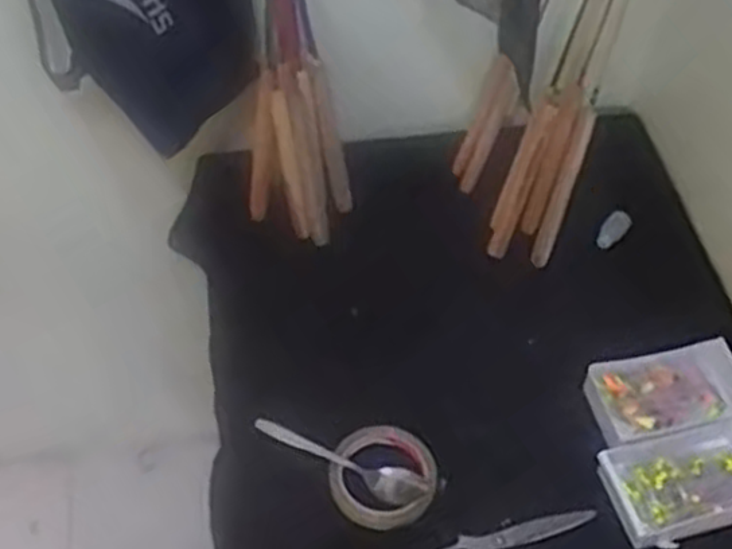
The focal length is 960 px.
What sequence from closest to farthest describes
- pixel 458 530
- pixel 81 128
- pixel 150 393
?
pixel 458 530, pixel 81 128, pixel 150 393

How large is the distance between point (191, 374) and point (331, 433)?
819 millimetres

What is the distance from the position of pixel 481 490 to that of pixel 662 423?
188mm

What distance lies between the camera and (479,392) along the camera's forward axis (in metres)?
1.017

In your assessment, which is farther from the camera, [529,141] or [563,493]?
[529,141]

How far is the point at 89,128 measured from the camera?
1064 millimetres

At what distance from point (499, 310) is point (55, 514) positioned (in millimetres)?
921

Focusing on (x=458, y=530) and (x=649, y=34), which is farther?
(x=649, y=34)

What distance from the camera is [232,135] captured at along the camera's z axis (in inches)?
44.10

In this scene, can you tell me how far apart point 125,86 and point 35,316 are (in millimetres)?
527

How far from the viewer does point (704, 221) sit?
107.1 cm

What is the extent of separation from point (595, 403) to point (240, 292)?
38.4 cm

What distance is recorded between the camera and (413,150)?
1148 millimetres

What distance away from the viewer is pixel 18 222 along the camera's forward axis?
1.218 m

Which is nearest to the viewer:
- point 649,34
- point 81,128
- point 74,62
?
point 74,62

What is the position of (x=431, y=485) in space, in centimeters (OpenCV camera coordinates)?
(5.8, 19.0, 86.8)

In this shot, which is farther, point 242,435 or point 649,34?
point 649,34

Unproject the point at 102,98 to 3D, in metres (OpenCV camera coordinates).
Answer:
(-0.281, -0.187, 1.019)

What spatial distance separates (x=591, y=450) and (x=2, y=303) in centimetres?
86.3

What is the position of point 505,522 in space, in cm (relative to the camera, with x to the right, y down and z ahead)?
(12.4, 22.2, 86.3)

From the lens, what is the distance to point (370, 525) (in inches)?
33.69

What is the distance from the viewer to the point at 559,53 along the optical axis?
0.965 meters

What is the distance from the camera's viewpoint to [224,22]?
96.6cm
